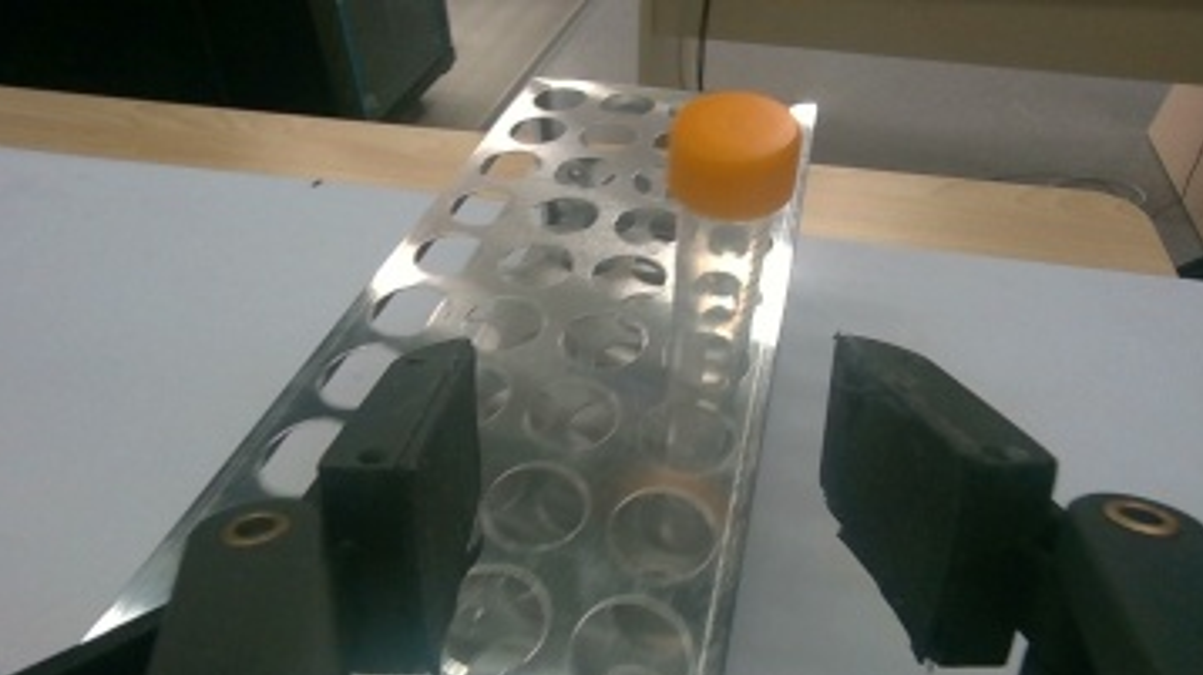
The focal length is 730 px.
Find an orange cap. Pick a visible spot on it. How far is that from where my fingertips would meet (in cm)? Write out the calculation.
Where the fingertips would meet: at (658, 445), depth ≈ 11.2 cm
Orange cap: at (734, 129), depth ≈ 11.5 cm
Forward = object depth - fingertip depth = 11.5 - 11.2 = 0.3 cm
Right of the fingertips ≈ 1.2 cm
Down from the fingertips ≈ -5.0 cm
Straight-line distance = √(forward² + right² + down²) = √(0.3² + 1.2² + (-5.0)²) = 5.2 cm
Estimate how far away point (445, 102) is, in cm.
197.9
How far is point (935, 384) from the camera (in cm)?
8.9
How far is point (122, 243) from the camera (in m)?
0.33
